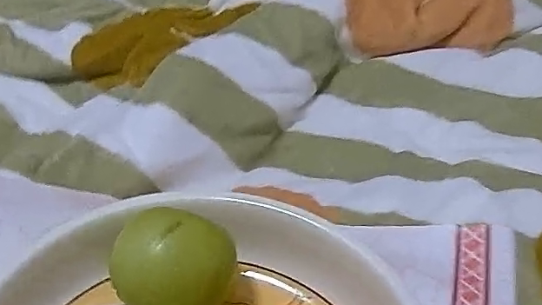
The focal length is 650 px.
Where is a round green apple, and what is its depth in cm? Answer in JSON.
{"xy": [173, 268], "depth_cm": 24.9}
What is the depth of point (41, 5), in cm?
76.7
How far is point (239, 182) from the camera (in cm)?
59.7
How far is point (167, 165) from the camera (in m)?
0.565
